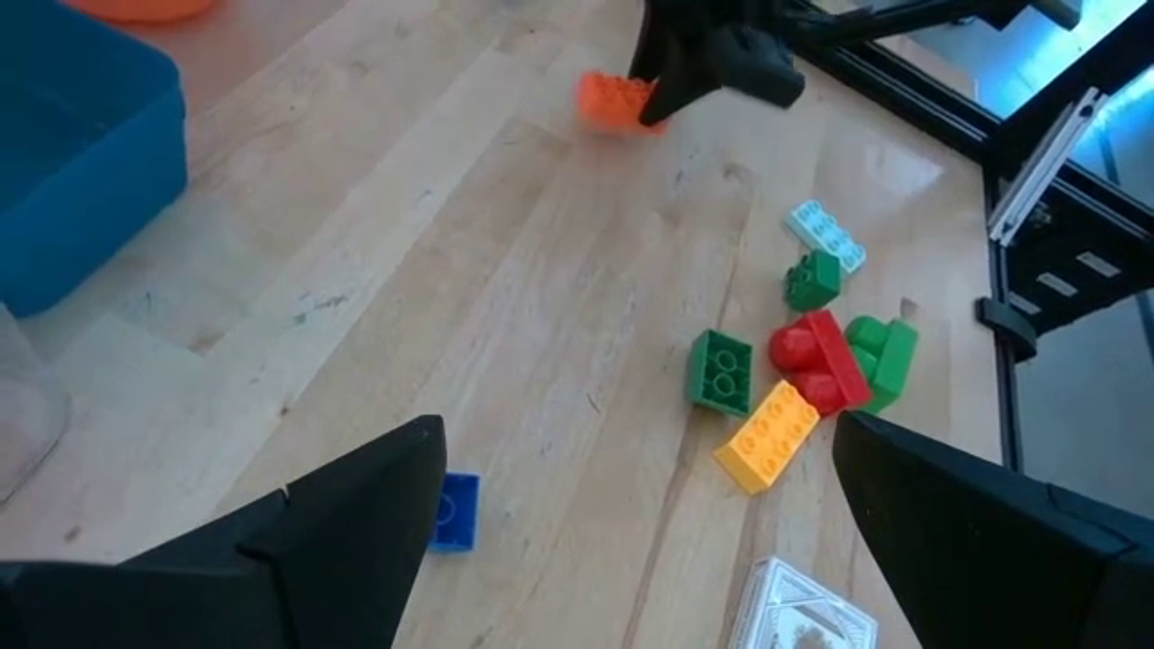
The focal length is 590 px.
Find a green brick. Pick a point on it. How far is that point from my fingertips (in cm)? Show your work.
Where the fingertips would meet: pixel (635, 432), depth ≈ 11.0 cm
Green brick: pixel (723, 354), depth ≈ 34.2 cm
Forward = object depth - fingertip depth = 34.2 - 11.0 = 23.2 cm
Right of the fingertips ≈ 7.3 cm
Down from the fingertips ≈ -0.5 cm
Total distance = √(forward² + right² + down²) = √(23.2² + 7.3² + (-0.5)²) = 24.3 cm
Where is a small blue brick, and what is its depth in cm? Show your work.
Location: (455, 538)
Opposite edges: (451, 551), (461, 474)
Size in pixels = √((461 - 451)² + (551 - 474)²) = 78 px
Real size ≈ 3.2 cm
Depth = focal length · real size / size in pixels = 590 · 3.2 / 78 = 24.2 cm
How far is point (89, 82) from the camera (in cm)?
27.5
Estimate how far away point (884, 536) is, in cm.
9.1
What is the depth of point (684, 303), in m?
0.379
